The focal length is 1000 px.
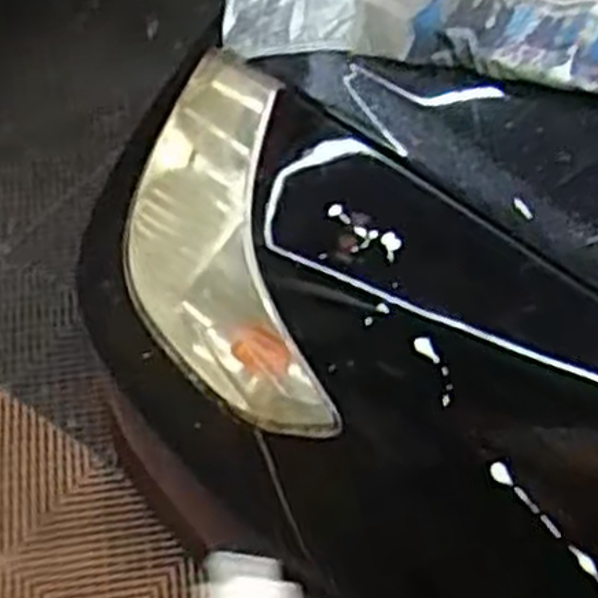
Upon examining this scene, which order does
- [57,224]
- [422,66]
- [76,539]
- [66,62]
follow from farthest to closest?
[66,62]
[57,224]
[76,539]
[422,66]

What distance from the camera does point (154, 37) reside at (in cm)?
220.3

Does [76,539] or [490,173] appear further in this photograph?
[76,539]

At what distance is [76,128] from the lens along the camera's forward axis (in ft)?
6.451

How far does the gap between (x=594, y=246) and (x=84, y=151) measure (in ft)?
4.682

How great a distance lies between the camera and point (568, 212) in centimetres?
68.8

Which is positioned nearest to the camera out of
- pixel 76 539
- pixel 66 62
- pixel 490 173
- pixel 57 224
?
pixel 490 173

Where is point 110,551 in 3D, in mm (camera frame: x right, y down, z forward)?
(-274, 369, 1475)

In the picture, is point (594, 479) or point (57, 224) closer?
point (594, 479)

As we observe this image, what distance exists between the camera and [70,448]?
157.2cm

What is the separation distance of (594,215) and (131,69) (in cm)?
154.4

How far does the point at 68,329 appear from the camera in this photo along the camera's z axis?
65.55 inches

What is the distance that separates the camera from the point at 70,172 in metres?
1.908

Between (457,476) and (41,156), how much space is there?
1.319 meters

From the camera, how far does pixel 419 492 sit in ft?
2.811

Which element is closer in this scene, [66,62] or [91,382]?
[91,382]

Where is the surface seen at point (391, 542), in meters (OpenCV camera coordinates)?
(0.081, 0.215, 0.876)

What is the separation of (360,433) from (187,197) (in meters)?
0.320

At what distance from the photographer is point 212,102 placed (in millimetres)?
1021

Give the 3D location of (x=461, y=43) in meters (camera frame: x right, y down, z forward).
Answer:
(0.127, -0.200, 0.785)

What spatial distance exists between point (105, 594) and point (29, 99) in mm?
1051

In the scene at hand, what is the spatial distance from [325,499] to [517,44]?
0.414 m

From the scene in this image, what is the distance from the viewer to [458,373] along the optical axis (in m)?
0.799
